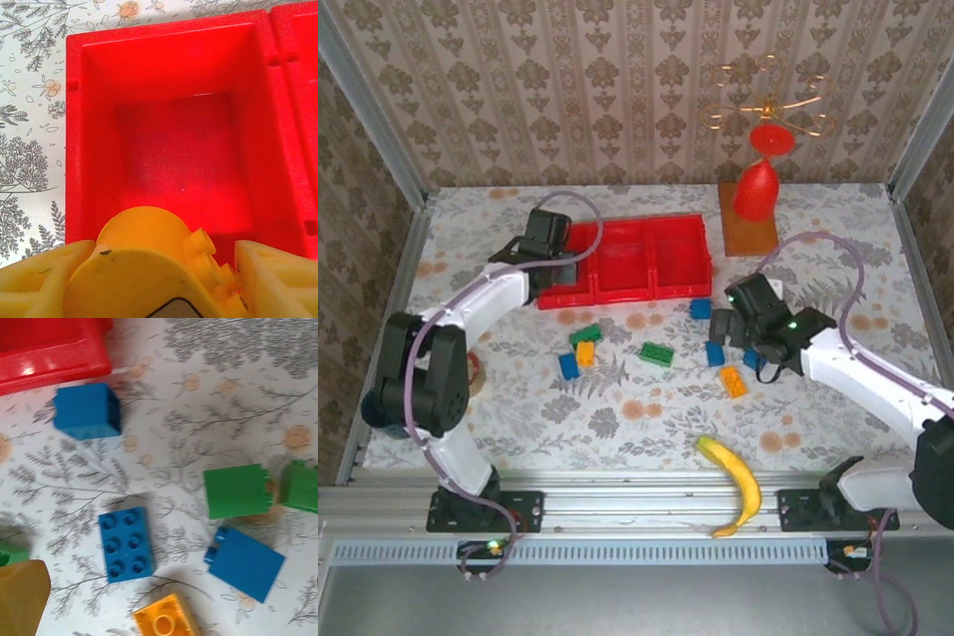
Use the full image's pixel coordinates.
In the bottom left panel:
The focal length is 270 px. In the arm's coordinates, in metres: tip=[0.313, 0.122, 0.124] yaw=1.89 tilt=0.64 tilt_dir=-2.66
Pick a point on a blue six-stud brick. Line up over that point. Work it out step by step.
Blue six-stud brick: at (126, 543)
Going straight down, the gripper lands at: (200, 544)
Offset right in the image ~ -0.048 m
Offset up in the image ~ 0.003 m
Image right, in the arm's axes = (cos(yaw), sin(yaw)) = (cos(1.89), sin(1.89)) = (-0.314, 0.949)
Image up, in the arm's axes = (-sin(yaw), cos(yaw)) = (-0.949, -0.314)
Move = offset right * image right + offset up * image up = -0.048 * (-0.314, 0.949) + 0.003 * (-0.949, -0.314) = (0.012, -0.046) m
Goal = tip + move = (0.313, 0.122) + (0.012, -0.046) = (0.325, 0.076) m
Distance to move = sqrt(0.012**2 + (-0.046)**2) = 0.048 m
Already lined up (within 0.02 m)? 0.048 >= 0.02, so no
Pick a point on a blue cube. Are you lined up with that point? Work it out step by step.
Blue cube: at (86, 410)
Going straight down, the gripper lands at: (200, 544)
Offset right in the image ~ -0.076 m
Offset up in the image ~ 0.096 m
Image right, in the arm's axes = (cos(yaw), sin(yaw)) = (cos(1.89), sin(1.89)) = (-0.314, 0.949)
Image up, in the arm's axes = (-sin(yaw), cos(yaw)) = (-0.949, -0.314)
Move = offset right * image right + offset up * image up = -0.076 * (-0.314, 0.949) + 0.096 * (-0.949, -0.314) = (-0.067, -0.102) m
Goal = tip + move = (0.313, 0.122) + (-0.067, -0.102) = (0.246, 0.020) m
Distance to move = sqrt((-0.067)**2 + (-0.102)**2) = 0.122 m
Lined up (within 0.02 m)? 0.122 >= 0.02, so no
